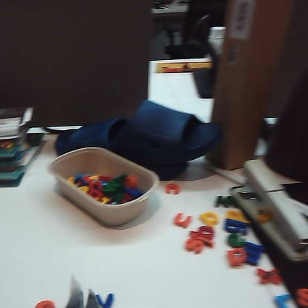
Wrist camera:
Forward gap along the tool axis between gripper tips and the stapler at (277, 210)? No need to be exact. Answer: approximately 28 centimetres
Say whether the stapler at (277, 210) is left of the gripper. (Y/N) Answer: N
